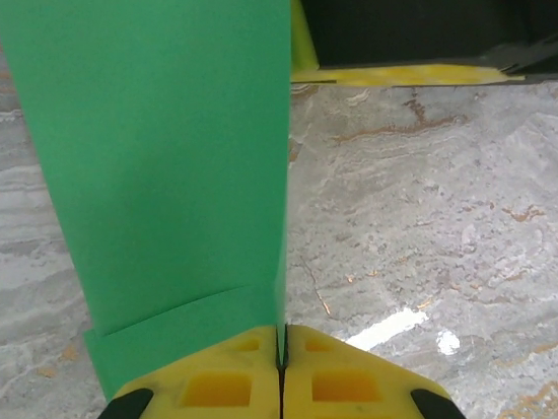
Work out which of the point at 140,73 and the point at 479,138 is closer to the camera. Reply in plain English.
The point at 140,73 is closest.
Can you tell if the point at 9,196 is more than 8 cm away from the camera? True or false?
True.
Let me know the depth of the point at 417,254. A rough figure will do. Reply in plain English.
It's about 13 cm away.
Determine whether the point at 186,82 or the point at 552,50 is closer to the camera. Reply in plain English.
the point at 552,50
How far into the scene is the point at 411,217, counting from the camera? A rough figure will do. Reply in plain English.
About 13 cm.
